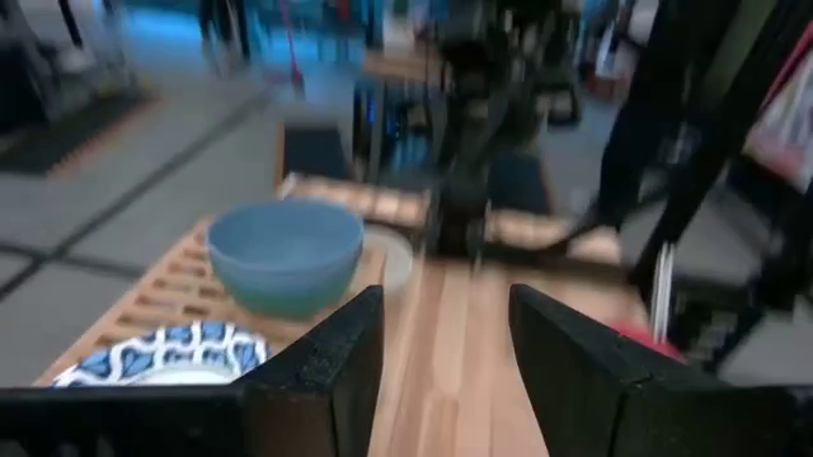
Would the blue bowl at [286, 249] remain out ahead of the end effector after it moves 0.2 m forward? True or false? true
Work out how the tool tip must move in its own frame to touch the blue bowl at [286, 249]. left by 0.144 m; down by 0.112 m; forward by 0.310 m
